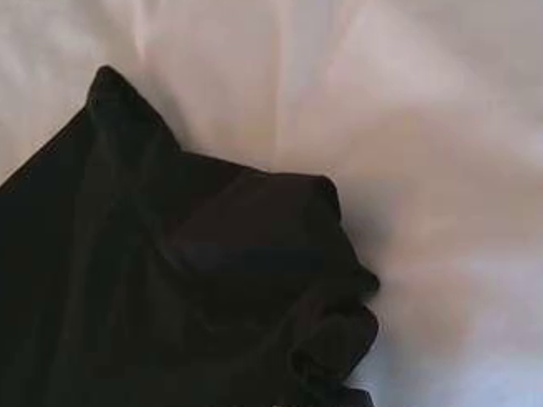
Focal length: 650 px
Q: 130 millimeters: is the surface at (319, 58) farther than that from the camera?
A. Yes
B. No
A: A
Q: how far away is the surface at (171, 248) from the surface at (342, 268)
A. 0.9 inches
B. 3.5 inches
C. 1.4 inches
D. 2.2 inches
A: B
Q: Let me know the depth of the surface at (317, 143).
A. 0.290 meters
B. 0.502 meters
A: A
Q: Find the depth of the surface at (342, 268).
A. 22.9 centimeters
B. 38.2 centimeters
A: A
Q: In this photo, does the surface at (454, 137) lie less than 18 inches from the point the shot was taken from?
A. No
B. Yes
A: B
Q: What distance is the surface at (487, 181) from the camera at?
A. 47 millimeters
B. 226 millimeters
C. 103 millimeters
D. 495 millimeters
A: B
